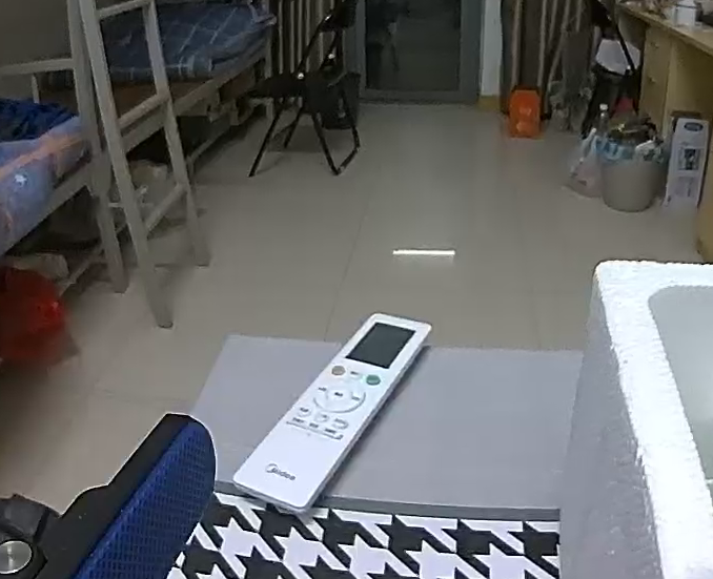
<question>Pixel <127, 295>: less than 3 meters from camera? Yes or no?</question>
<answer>yes</answer>
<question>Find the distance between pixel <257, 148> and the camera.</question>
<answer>approximately 3.15 meters</answer>
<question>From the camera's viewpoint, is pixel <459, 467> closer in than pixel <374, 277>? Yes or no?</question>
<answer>yes</answer>
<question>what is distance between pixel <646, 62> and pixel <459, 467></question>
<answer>approximately 2.76 meters</answer>
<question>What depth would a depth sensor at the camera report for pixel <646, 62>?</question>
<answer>approximately 2.57 meters</answer>
